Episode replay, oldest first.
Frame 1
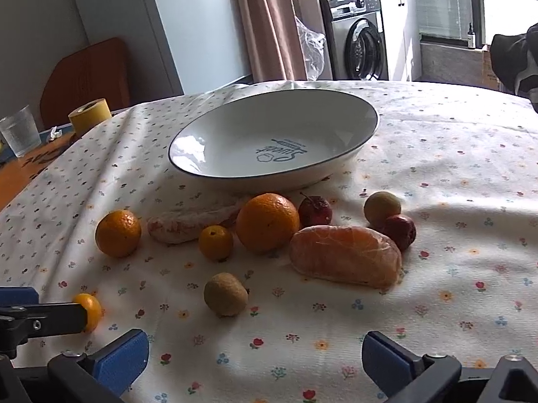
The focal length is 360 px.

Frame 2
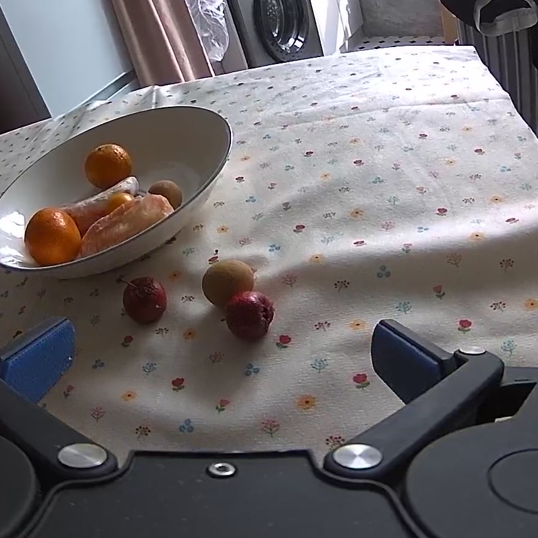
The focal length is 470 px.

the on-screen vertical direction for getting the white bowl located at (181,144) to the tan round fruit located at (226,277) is down
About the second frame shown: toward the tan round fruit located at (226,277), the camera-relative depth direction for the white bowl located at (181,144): closer
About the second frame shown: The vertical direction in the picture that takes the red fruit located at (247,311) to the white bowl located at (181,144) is up.
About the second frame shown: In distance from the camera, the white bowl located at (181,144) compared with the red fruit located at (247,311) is farther.
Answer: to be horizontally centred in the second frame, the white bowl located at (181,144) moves right.
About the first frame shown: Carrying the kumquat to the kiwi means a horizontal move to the right in the frame.
